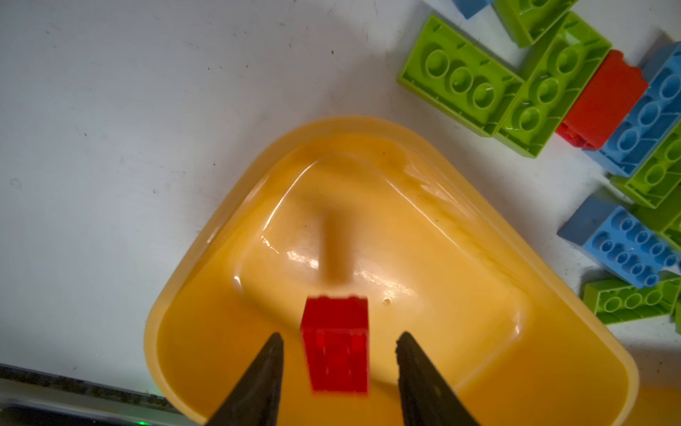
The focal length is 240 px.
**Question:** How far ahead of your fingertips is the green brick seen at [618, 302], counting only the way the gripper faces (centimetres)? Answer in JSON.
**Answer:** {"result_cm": 6.7}

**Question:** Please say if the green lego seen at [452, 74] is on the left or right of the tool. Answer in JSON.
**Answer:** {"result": "right"}

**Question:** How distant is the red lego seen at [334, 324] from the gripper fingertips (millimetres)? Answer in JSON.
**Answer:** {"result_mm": 19}

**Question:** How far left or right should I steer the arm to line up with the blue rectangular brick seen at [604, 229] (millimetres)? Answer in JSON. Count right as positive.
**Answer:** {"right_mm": 171}

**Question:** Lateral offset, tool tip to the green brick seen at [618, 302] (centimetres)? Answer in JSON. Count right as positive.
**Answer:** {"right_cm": 21.1}

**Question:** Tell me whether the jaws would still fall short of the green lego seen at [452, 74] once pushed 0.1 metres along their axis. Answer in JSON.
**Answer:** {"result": false}

